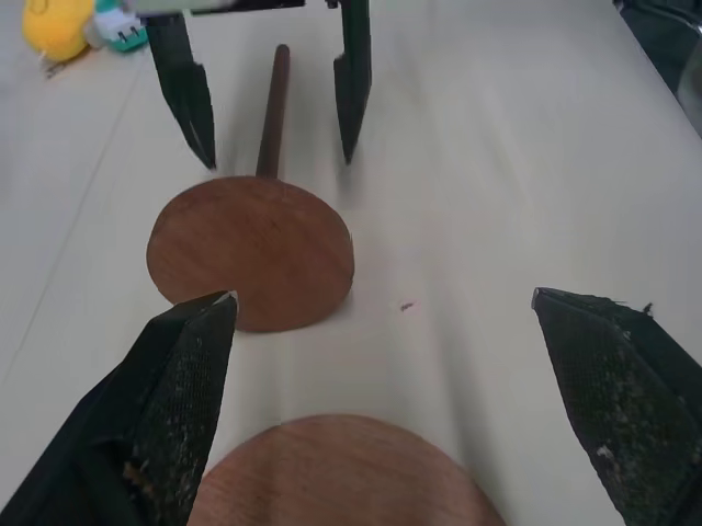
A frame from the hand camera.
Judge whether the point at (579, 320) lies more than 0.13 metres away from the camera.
No

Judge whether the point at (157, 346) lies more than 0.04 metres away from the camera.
Yes

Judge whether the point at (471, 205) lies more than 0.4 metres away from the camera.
No

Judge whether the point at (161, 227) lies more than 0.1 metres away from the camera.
Yes

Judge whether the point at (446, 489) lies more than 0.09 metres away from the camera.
Yes

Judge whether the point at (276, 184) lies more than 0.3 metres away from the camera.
No

